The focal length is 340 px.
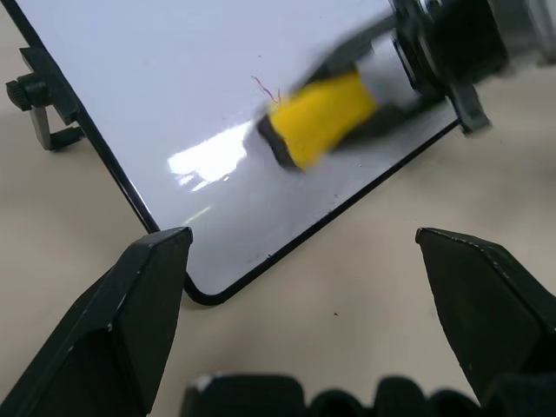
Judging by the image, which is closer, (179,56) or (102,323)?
(102,323)

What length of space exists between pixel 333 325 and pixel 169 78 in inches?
5.59

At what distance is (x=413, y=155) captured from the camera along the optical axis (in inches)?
9.05

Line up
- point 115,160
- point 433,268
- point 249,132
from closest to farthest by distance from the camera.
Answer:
point 433,268 < point 115,160 < point 249,132

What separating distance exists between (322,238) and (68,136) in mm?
179

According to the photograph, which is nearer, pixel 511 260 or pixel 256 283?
pixel 511 260

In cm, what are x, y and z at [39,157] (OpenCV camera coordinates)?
(-15.6, -3.5, 22.2)

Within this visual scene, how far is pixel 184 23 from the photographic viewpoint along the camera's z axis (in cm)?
17.5

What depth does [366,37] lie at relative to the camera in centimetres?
18.6

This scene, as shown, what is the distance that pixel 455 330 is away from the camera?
3.29 inches

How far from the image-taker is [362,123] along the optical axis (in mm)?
215

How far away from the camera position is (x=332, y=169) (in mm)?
200

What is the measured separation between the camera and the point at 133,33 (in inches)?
6.38

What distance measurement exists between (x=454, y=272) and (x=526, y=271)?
17 millimetres

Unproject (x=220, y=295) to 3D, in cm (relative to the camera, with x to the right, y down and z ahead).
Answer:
(-2.7, 4.0, 16.1)

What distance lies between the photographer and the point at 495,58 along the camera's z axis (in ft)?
0.53

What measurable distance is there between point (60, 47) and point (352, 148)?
0.16 meters

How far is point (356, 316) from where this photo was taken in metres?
0.16

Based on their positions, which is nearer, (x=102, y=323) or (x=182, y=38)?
(x=102, y=323)

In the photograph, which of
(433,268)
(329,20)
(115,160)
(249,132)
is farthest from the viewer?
(329,20)

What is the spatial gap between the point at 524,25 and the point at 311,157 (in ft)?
0.35

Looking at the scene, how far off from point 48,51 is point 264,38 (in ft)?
0.35

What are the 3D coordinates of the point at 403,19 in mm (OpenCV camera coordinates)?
(68, -103, 183)
